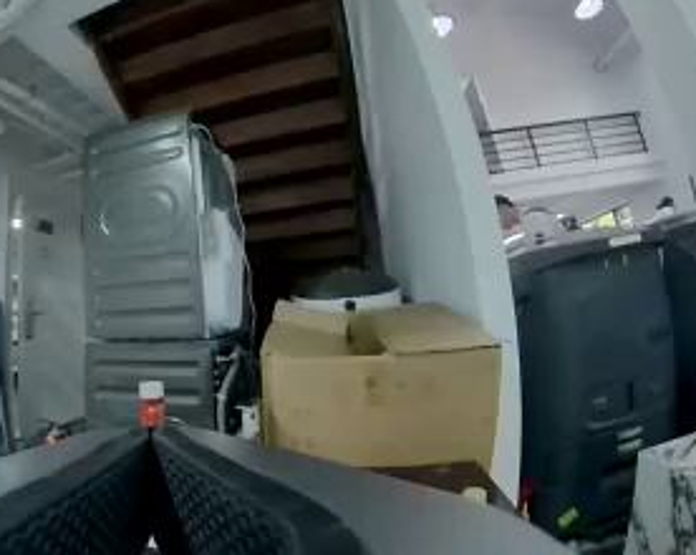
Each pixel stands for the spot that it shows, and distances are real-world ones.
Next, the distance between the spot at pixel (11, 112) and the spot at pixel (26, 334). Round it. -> My estimate is 164 cm.
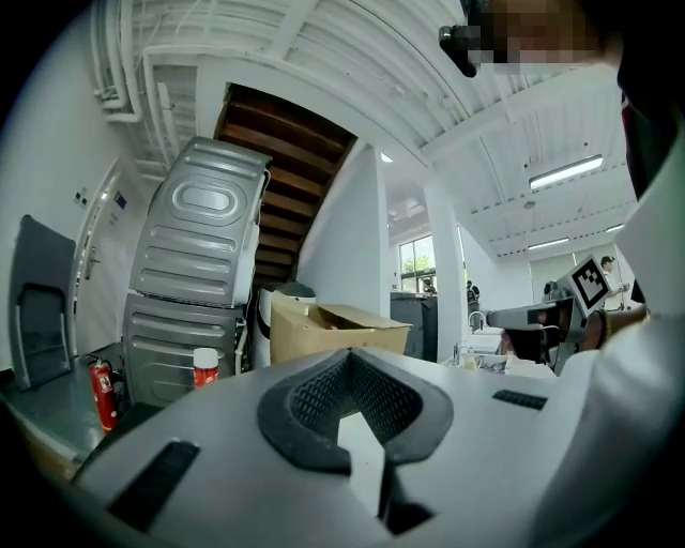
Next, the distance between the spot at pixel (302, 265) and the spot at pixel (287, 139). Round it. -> My estimate is 164 cm.
